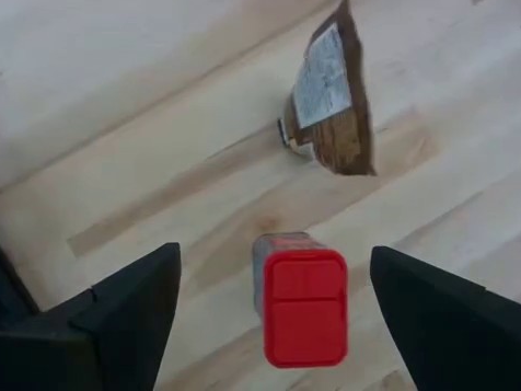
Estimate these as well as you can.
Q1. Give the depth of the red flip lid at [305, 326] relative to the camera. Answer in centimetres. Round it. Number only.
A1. 20

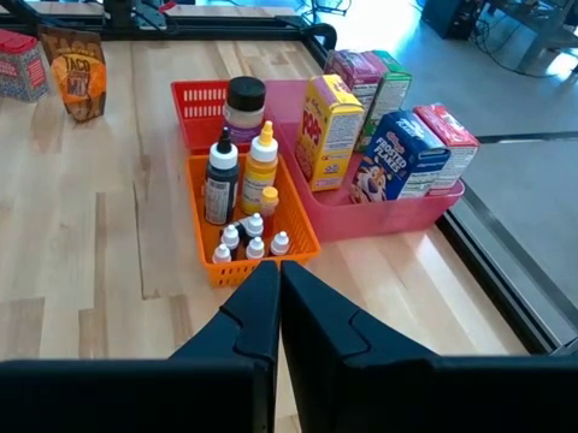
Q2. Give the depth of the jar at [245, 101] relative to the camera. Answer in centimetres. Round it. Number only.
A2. 44

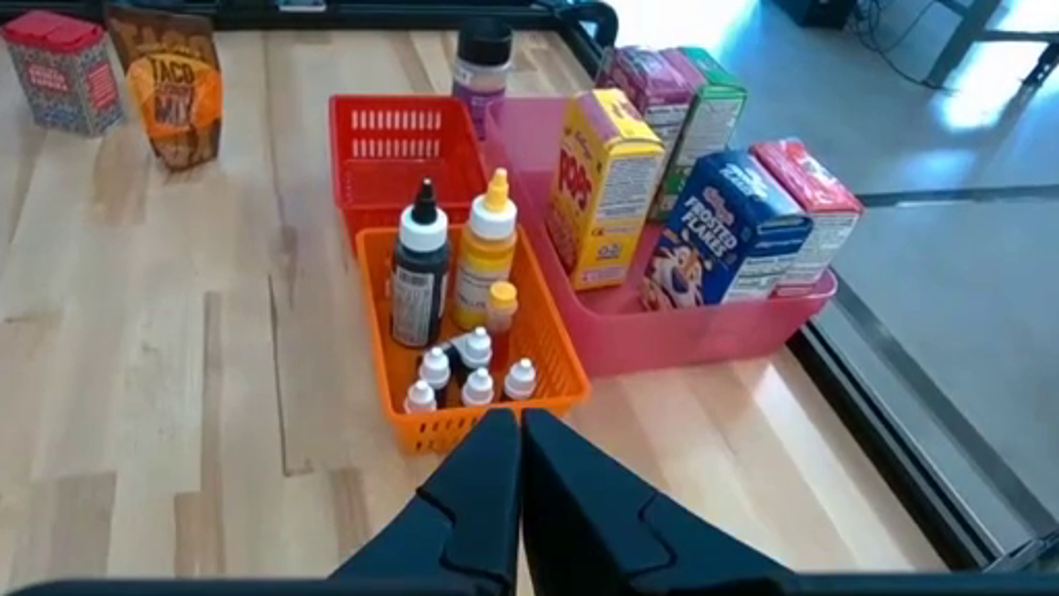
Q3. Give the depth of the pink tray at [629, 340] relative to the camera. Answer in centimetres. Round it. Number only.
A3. 42

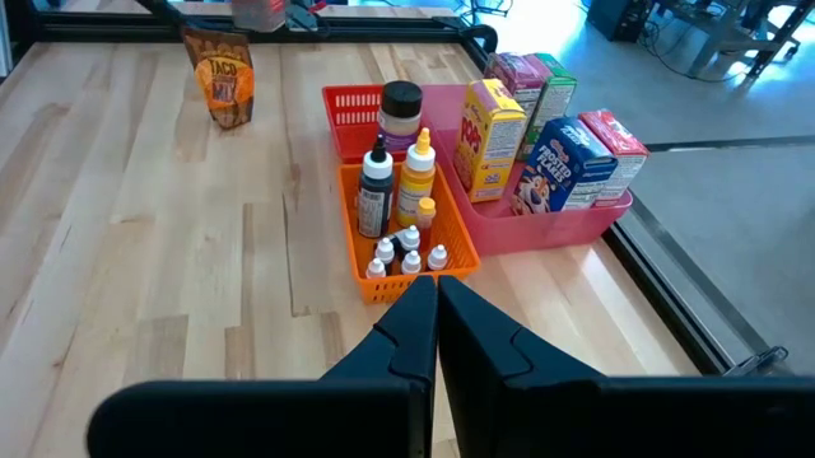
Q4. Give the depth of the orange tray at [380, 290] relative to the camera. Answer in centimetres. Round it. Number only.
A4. 37

